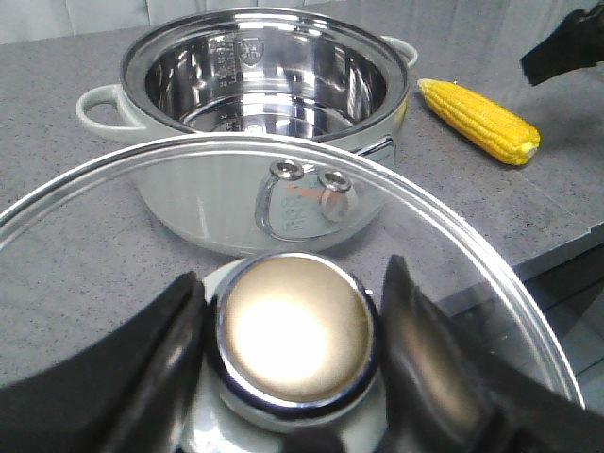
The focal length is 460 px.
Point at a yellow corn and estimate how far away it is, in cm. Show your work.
Pixel: (492, 126)
Endpoints: (465, 135), (487, 99)
Apparent size = sqrt((487 - 465)^2 + (135 - 99)^2) = 42 px
Real size ≈ 4.7 cm
Depth = focal length * real size / apparent size = 460 * 4.7 / 42 = 51.5 cm
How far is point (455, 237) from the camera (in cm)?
18.4
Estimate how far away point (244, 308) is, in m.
0.108
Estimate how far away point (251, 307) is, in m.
0.109
